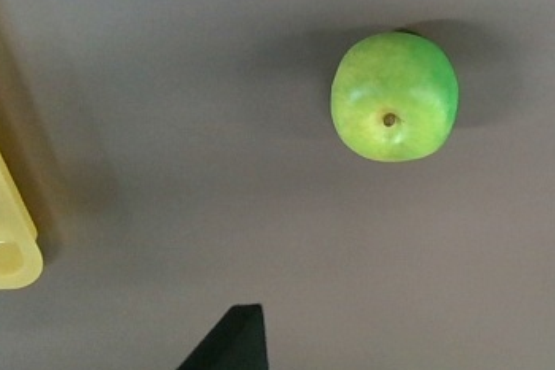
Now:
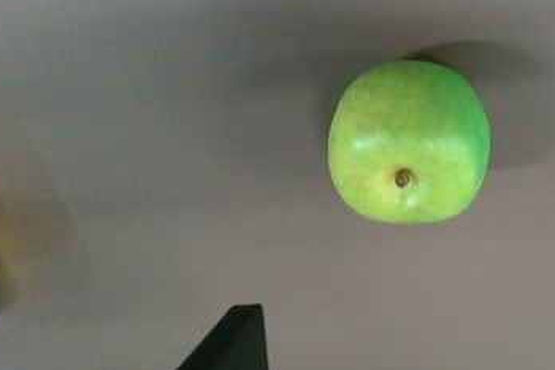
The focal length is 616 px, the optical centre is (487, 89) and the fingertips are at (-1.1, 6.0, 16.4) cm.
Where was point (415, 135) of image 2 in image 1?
[399, 83]
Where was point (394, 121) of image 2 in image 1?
[383, 72]
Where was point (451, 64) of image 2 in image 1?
[429, 38]
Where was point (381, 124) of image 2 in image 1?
[373, 75]
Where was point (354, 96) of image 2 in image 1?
[352, 55]
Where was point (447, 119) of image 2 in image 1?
[425, 72]
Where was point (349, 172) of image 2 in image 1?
[348, 114]
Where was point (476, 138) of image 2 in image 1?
[447, 89]
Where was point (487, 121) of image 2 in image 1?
[456, 78]
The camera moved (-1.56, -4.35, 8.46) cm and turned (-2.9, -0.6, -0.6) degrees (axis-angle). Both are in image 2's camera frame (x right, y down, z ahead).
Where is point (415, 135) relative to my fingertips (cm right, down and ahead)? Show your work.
Match in image 1: (399, 83)
Lens distortion: small
Without the rotation = (399, 83) rotated by (2.9, 0.6, 0.6) degrees = (406, 51)
Disparity in y = 51 − 135 = -84 px
Pixels from centre = 51 − 89 = -38 px
Depth = (focal length × move down − pixels from centre × move ahead) / disparity = (616 × (-4.35) − (-38) × 8.46) / (-84) = (-2679.6 − (-321.48)) / (-84) = -2358.12 / (-84) = 28.1 cm
Right of the camera = (x − centre x) × depth / focal length = (415 − 487) × 28.1 / 616 = -3.3 cm
Down from the camera = (y − centre y) × depth / focal length = (135 − 89) × 28.1 / 616 = 2.1 cm
From the fingertips = (right, down, depth) − fingertips = (-3.3, 2.1, 28.1) − (-1.1, 6.0, 16.4) = (-2.2, -3.9, 11.7) cm
Is that point where the fingertips would close? no
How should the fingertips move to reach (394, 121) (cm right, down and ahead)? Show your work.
Match in image 1: (383, 72)
Lens distortion: small
Without the rotation = (383, 72) rotated by (2.9, 0.6, 0.6) degrees = (390, 40)
Disparity in y = 40 − 121 = -81 px
Pixels from centre = 40 − 89 = -49 px
Depth = (focal length × move down − pixels from centre × move ahead) / disparity = (616 × (-4.35) − (-49) × 8.46) / (-81) = (-2679.6 − (-414.54)) / (-81) = -2265.06 / (-81) = 28.0 cm
Right of the camera = (x − centre x) × depth / focal length = (394 − 487) × 28.0 / 616 = -4.2 cm
Down from the camera = (y − centre y) × depth / focal length = (121 − 89) × 28.0 / 616 = 1.5 cm
From the fingertips = (right, down, depth) − fingertips = (-4.2, 1.5, 28.0) − (-1.1, 6.0, 16.4) = (-3.1, -4.5, 11.6) cm
Is that point where the fingertips would close? no
